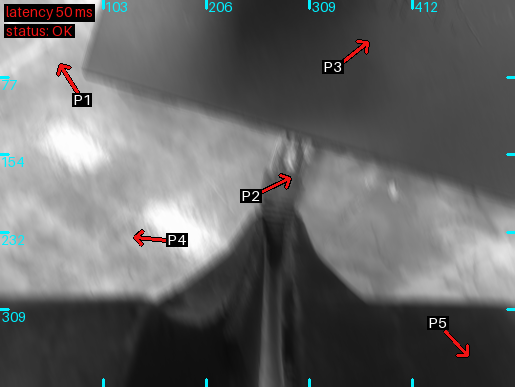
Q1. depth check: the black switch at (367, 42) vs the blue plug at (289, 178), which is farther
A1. The blue plug.

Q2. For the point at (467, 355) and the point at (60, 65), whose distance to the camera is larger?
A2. The point at (60, 65).

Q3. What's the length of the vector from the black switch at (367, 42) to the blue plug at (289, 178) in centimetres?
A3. Roughly 5.3 cm.

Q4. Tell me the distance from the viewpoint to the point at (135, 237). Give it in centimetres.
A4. Roughly 16.1 cm.

